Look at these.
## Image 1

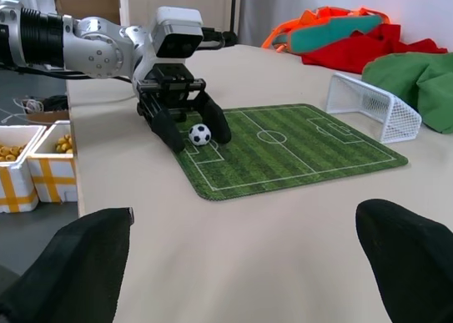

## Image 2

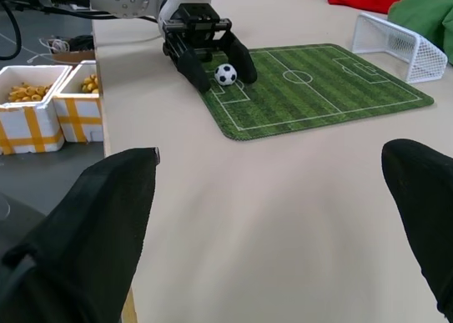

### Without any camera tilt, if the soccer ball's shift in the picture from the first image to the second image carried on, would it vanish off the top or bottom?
top

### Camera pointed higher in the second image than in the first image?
no

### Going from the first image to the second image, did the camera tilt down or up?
down

